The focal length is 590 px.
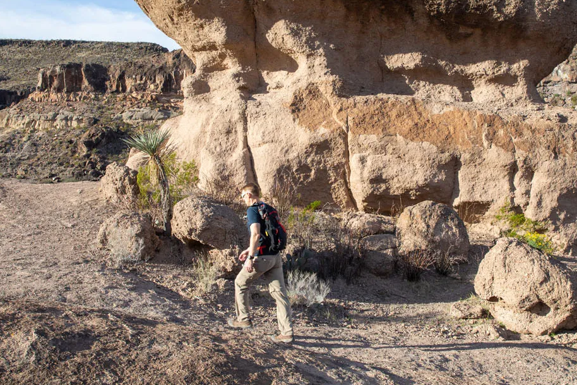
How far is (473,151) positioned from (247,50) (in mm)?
3514

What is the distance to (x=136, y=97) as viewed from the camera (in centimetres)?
3726

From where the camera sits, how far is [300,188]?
8.11 m

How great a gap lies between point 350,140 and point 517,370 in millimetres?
4106

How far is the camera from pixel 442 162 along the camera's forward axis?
7730mm

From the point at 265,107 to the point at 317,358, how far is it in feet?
15.9

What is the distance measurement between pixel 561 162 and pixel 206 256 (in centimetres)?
472

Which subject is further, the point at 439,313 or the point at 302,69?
the point at 302,69

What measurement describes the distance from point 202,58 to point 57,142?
2117 centimetres

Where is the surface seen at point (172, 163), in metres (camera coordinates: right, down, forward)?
(-1.57, -0.40, 8.17)

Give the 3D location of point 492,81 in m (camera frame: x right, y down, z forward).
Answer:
(3.04, -1.65, 8.63)

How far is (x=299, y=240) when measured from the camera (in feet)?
23.7

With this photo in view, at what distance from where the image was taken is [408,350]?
15.7 ft

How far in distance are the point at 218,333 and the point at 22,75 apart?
1903 inches

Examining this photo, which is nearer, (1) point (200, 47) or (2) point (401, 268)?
(2) point (401, 268)

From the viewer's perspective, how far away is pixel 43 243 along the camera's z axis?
6.88 m

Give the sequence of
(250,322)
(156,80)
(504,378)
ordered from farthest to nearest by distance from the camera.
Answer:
(156,80)
(250,322)
(504,378)

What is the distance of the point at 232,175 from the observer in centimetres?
812

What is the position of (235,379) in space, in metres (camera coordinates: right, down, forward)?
(-0.28, 1.00, 3.25)

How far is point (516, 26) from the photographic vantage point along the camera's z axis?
27.3ft

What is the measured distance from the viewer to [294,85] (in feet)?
26.9

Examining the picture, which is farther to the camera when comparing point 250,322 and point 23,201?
point 23,201

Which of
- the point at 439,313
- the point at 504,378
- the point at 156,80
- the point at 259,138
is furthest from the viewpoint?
the point at 156,80
